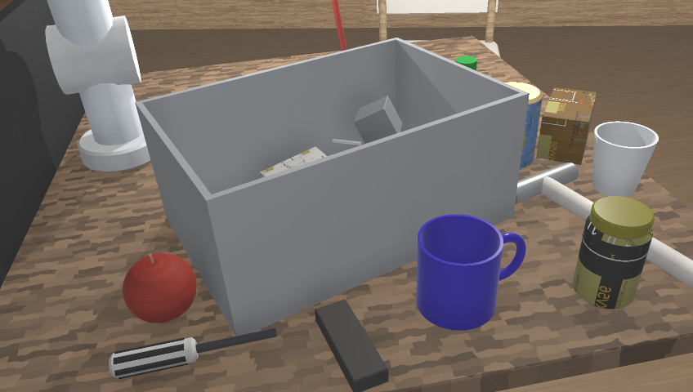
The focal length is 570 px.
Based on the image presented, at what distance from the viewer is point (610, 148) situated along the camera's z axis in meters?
0.720

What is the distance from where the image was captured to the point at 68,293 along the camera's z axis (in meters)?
0.655

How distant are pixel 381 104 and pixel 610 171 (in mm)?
315

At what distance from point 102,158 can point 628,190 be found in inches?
29.70

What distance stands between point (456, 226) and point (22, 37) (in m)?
0.702

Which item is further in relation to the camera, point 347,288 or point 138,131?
point 138,131

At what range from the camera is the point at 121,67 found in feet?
2.703

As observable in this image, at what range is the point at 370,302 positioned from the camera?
0.617m

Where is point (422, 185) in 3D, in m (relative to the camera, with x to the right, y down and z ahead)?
(0.083, -0.011, 0.622)

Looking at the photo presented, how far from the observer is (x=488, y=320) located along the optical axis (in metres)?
0.585

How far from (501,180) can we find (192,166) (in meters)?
0.395

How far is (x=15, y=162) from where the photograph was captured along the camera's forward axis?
2.507ft

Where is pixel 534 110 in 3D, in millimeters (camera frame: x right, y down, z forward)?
(258, -117, 781)

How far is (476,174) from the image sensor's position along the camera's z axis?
25.97 inches

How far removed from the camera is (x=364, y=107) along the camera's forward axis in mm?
826

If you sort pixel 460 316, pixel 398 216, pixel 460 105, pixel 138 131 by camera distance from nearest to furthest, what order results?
1. pixel 460 316
2. pixel 398 216
3. pixel 460 105
4. pixel 138 131

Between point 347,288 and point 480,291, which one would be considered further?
point 347,288
